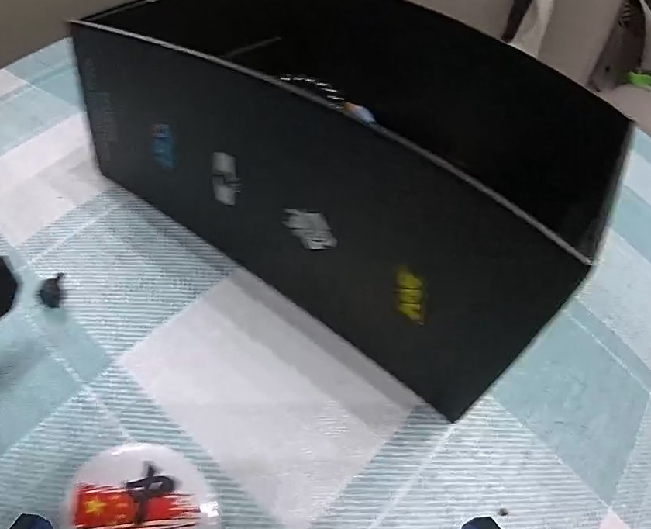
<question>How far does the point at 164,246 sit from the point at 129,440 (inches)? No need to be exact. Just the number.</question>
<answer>3</answer>
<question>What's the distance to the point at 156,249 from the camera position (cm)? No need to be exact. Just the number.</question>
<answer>16</answer>
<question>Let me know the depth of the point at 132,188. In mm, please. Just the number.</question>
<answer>177</answer>
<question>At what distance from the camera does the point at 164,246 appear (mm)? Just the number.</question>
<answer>162</answer>
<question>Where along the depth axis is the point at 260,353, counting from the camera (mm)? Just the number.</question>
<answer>139</answer>
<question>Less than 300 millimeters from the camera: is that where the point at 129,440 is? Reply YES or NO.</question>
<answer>YES.</answer>
